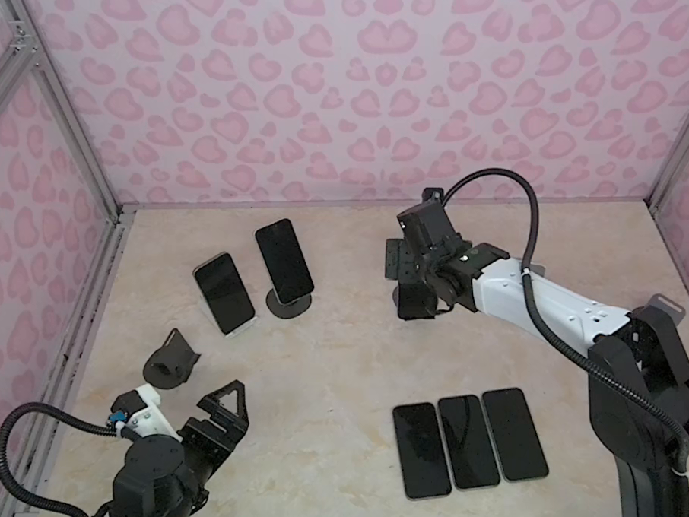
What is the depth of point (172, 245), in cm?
117.1
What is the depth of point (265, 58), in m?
1.00
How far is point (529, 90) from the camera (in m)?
1.06
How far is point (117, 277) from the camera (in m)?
1.12
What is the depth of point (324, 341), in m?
1.02
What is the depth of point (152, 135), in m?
1.12
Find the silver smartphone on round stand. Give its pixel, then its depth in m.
(285, 263), 0.987 m
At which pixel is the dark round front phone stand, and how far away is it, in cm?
(170, 366), 92.2 cm
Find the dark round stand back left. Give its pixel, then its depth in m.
(289, 309), 1.049 m
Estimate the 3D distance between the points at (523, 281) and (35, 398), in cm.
85.6
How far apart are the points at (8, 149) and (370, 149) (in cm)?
64.2
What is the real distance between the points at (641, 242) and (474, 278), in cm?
67.5
